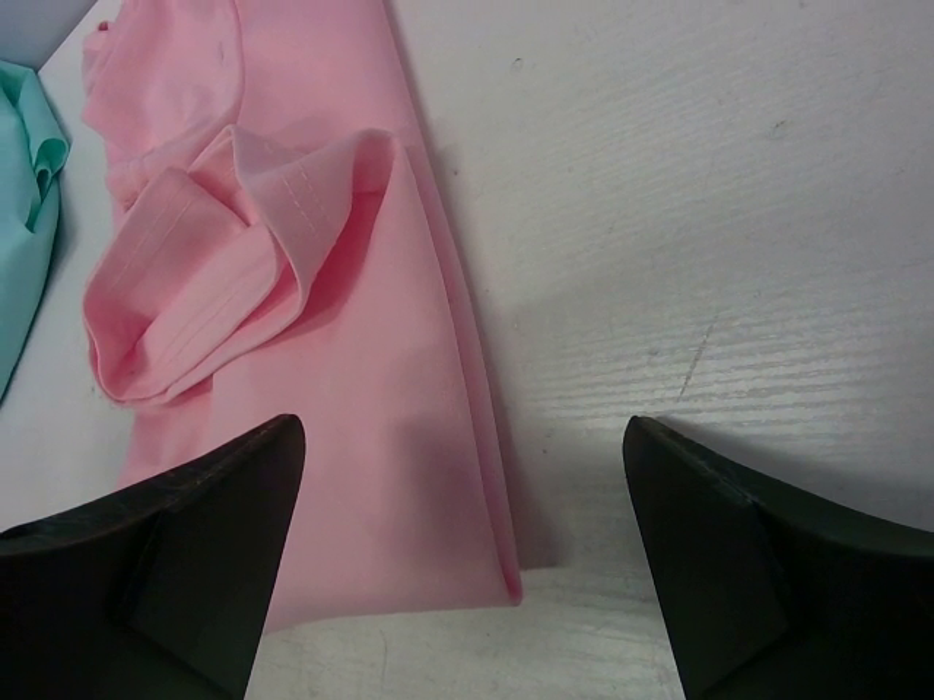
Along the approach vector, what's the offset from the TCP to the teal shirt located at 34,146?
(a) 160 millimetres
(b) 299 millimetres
b
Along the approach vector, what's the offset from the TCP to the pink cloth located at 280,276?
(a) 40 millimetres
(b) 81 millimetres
b
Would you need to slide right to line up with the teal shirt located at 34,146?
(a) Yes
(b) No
b
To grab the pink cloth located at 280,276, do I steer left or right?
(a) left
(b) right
a
